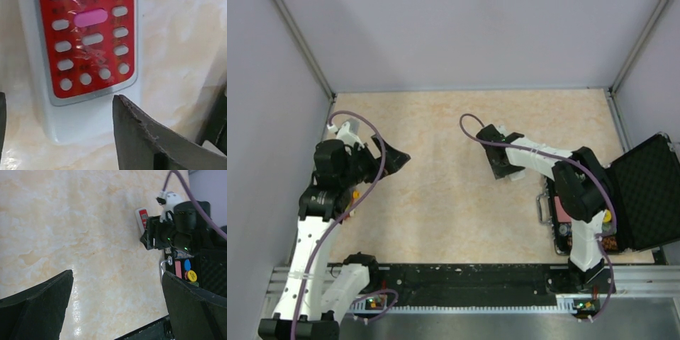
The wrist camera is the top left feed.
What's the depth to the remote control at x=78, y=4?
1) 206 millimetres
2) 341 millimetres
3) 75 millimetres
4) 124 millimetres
4

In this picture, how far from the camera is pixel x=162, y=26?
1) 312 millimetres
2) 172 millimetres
2

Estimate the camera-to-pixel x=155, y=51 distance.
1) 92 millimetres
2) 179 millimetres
2

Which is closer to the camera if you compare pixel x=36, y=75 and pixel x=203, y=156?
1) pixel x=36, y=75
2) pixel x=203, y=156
2

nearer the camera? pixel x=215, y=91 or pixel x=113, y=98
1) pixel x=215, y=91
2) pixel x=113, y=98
2

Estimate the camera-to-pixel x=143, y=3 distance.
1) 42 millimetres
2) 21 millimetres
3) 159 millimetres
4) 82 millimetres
3

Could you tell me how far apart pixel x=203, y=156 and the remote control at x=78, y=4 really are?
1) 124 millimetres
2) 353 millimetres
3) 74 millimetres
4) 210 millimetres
3

